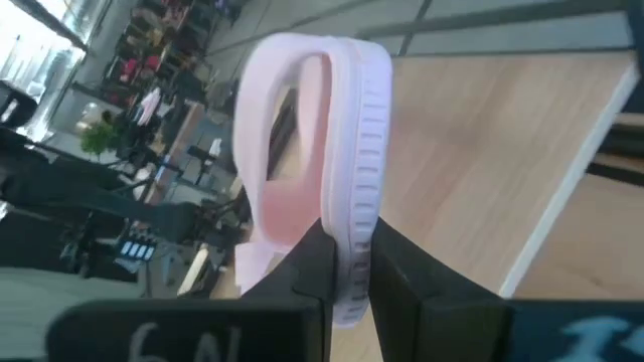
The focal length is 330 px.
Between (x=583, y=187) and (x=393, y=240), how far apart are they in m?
0.280

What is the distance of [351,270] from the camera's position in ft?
0.313

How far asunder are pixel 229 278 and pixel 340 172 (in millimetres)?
687

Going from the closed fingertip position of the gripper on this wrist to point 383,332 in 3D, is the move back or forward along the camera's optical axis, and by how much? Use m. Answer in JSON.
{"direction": "back", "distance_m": 0.028}

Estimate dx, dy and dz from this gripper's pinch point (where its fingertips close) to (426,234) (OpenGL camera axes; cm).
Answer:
(5.6, -1.7, -9.6)

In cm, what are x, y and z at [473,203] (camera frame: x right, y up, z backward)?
(8.9, -1.4, -18.7)

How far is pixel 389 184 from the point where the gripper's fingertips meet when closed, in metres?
0.143

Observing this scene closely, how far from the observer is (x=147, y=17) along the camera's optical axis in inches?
185.18

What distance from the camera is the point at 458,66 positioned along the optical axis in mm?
231

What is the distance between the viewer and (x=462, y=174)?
19.9 cm

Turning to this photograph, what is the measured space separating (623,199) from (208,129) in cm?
222.1

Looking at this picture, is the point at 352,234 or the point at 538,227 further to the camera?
the point at 538,227

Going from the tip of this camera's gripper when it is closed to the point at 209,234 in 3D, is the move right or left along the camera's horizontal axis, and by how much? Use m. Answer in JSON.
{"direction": "left", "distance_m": 0.255}

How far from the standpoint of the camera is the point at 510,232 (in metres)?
0.166

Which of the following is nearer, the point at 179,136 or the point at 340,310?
the point at 340,310

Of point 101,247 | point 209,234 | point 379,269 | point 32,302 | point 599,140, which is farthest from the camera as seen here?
point 32,302

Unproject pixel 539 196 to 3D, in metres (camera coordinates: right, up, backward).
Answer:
(0.110, -0.009, -0.161)

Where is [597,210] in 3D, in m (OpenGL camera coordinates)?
(0.225, -0.026, -0.260)

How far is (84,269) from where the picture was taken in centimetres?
180.8

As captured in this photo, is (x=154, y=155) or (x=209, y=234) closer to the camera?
(x=209, y=234)

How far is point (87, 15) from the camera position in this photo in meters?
4.197

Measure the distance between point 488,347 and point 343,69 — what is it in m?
0.079

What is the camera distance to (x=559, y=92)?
17.1 centimetres

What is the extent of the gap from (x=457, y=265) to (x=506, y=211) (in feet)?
0.130

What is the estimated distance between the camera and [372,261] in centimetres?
8.9

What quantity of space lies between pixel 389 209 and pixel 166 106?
251.0 cm

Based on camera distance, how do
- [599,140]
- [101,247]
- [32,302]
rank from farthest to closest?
1. [32,302]
2. [101,247]
3. [599,140]
